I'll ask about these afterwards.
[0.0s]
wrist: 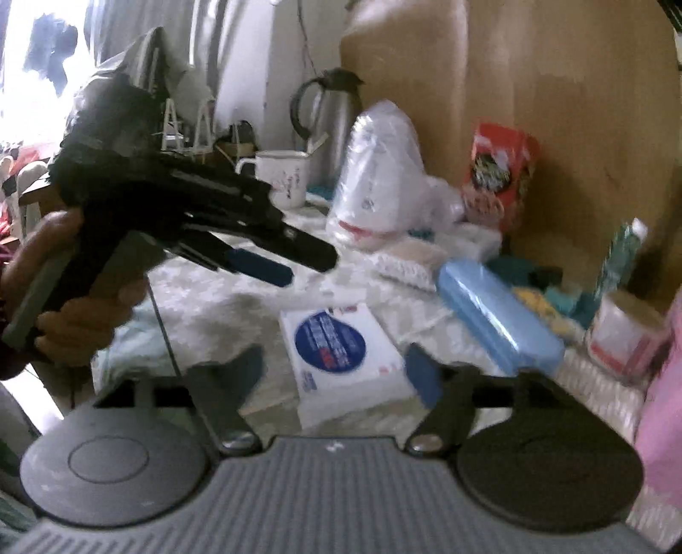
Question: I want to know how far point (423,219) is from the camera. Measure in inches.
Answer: 13.8 in

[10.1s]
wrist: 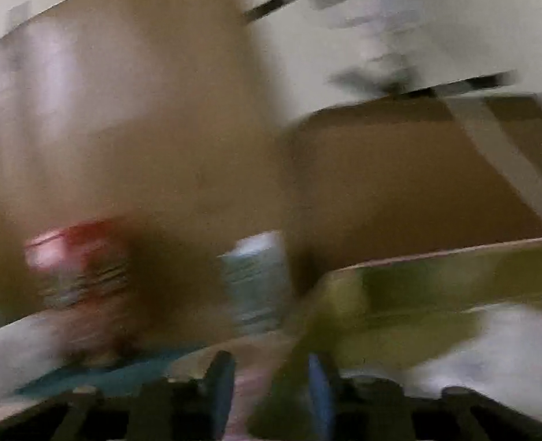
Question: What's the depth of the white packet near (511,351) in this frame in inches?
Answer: 9.5 in

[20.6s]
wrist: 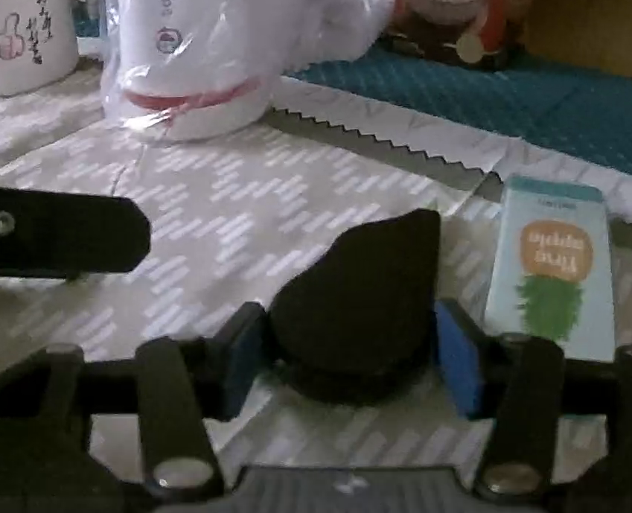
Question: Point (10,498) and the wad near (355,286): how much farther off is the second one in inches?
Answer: 3.6 in

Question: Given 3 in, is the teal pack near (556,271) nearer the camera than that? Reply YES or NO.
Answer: NO

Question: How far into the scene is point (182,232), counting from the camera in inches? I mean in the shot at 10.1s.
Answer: 21.5 in

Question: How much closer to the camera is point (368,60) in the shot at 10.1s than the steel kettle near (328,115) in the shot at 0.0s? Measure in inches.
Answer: 3.5 in

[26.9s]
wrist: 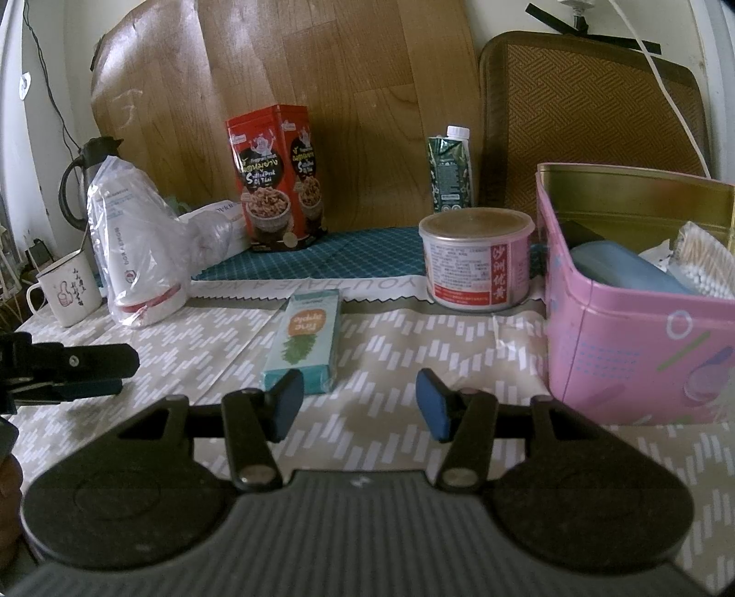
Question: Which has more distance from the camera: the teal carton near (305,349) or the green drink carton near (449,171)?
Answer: The green drink carton

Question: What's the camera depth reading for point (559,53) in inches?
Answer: 11.0 in

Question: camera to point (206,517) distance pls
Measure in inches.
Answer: 1.7 in

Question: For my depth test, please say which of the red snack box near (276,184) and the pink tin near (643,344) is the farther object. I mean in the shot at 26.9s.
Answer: The red snack box

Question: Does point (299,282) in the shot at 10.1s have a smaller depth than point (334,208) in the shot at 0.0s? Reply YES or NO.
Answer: NO

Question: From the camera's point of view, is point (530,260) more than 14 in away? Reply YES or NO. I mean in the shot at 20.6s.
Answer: NO

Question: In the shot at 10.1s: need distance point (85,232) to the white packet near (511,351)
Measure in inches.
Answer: 17.5 in

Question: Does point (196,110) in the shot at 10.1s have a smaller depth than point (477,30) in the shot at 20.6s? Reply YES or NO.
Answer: NO

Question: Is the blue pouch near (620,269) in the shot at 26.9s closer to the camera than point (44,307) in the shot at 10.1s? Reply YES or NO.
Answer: YES

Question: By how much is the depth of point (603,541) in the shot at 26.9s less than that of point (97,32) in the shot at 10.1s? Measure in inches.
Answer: 19.5 in

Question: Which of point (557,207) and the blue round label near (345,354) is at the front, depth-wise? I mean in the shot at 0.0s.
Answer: The blue round label near (345,354)

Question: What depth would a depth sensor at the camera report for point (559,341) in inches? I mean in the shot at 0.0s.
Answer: 6.9 in

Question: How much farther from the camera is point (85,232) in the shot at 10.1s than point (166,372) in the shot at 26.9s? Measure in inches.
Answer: 10.3 in

